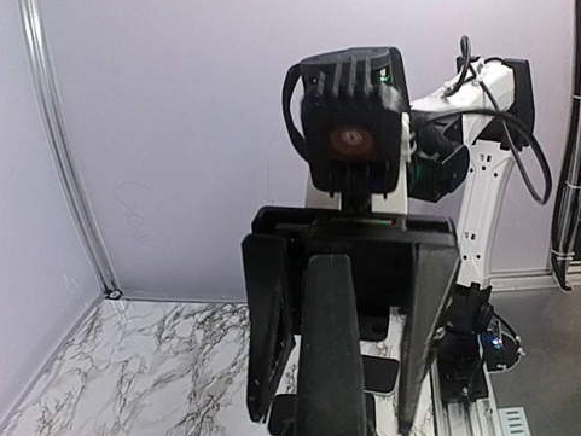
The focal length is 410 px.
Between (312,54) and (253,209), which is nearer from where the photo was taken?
(312,54)

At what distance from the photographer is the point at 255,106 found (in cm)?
70.0

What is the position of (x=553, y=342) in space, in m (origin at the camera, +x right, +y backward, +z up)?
(0.429, -0.550, -0.205)

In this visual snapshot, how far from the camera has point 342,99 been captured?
136mm

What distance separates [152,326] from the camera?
0.763 m

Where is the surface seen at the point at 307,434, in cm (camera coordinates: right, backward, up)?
(0.2, -6.0, -3.5)

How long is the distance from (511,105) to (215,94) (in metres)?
0.493

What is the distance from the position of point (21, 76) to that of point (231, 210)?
53.5cm

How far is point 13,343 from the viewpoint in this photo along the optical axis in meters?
0.639

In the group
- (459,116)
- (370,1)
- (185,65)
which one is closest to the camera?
(459,116)

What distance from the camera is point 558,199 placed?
0.642 metres

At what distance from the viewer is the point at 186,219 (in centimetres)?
83.0

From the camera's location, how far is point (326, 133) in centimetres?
15.2

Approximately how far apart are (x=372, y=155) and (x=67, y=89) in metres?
0.825

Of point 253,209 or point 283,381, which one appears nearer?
point 283,381

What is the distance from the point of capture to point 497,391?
497 mm

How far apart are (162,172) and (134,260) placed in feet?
0.807

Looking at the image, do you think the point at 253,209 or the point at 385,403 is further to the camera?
the point at 253,209

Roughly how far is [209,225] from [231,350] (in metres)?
0.269

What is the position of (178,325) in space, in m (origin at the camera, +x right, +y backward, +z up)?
(-0.221, -0.757, -0.207)

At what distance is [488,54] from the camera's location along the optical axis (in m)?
0.576

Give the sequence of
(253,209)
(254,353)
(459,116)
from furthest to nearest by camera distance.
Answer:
(253,209), (459,116), (254,353)

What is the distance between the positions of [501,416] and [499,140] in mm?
372
